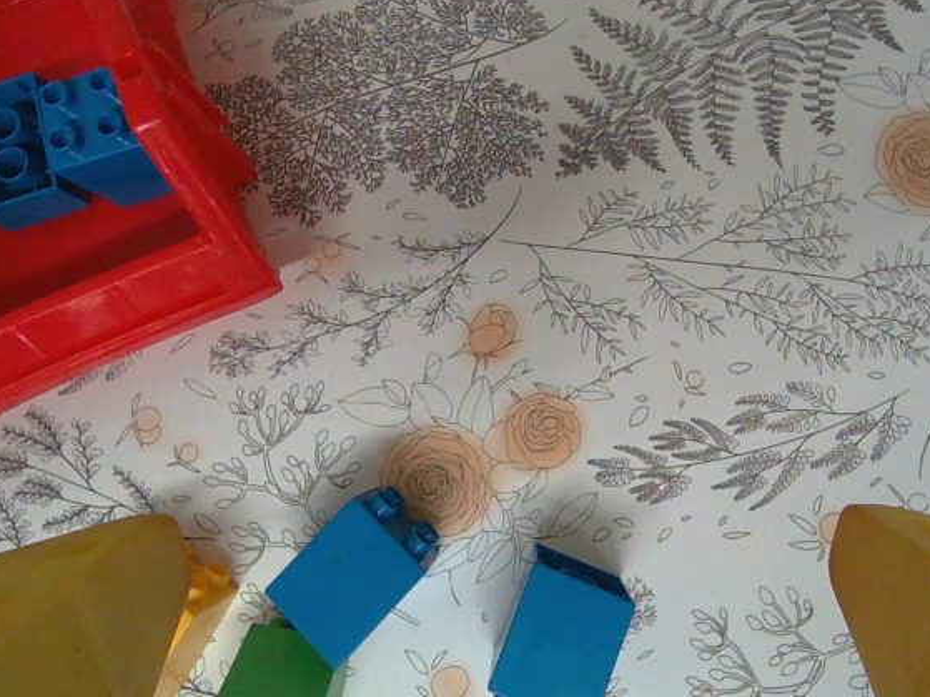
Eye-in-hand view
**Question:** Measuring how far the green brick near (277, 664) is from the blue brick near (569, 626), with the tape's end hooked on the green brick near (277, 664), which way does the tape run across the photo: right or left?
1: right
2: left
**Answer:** 1

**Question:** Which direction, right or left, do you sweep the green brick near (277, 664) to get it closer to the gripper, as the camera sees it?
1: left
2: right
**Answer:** 2

